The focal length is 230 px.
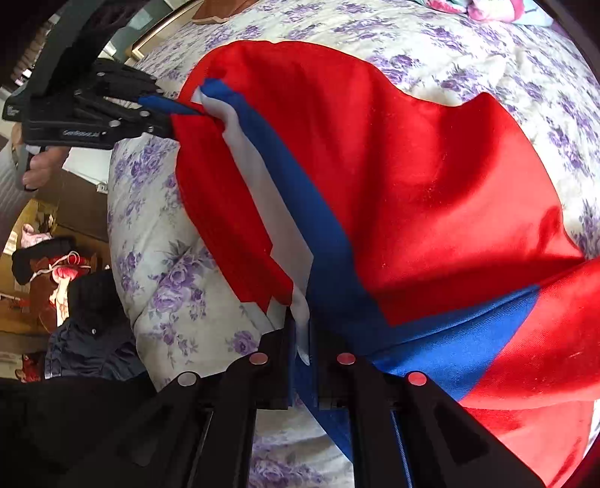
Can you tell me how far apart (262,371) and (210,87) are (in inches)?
7.30

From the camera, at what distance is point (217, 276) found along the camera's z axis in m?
0.142

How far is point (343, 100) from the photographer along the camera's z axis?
105 millimetres

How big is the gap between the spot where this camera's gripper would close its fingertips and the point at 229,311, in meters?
0.046

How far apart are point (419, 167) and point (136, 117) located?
0.570 ft

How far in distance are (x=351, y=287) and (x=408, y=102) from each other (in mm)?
108

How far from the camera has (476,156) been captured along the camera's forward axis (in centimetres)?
7.8

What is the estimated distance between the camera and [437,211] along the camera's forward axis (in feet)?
0.284

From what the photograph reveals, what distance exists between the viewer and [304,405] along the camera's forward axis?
0.346 feet

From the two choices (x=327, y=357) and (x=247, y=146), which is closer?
(x=327, y=357)

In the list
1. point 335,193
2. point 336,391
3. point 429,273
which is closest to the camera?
point 336,391

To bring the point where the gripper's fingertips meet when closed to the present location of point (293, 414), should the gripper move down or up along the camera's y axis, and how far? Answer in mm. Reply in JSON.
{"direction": "down", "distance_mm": 51}

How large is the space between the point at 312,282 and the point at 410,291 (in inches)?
1.91

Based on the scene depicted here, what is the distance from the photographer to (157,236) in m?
0.157

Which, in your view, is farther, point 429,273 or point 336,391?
point 429,273

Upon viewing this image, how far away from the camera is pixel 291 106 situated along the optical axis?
11.8 cm

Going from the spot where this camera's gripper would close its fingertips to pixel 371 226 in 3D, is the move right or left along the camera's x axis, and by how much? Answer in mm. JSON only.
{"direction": "right", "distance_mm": 31}

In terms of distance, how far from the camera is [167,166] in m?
0.172

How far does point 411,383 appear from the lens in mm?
61

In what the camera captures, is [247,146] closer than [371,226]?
No

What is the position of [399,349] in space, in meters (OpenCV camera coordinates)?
(0.041, 0.039, 0.085)

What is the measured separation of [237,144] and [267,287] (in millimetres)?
89

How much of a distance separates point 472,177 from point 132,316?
26.2 cm

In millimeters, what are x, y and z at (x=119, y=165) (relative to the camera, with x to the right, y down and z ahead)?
(-248, -123, 225)

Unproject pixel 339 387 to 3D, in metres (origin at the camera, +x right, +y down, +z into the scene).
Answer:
(0.013, 0.044, 0.067)

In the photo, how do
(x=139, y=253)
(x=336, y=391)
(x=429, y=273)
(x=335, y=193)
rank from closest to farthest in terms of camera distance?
(x=336, y=391) → (x=429, y=273) → (x=335, y=193) → (x=139, y=253)

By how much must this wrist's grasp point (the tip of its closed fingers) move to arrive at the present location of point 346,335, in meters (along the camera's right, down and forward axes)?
(0.020, 0.001, -0.026)
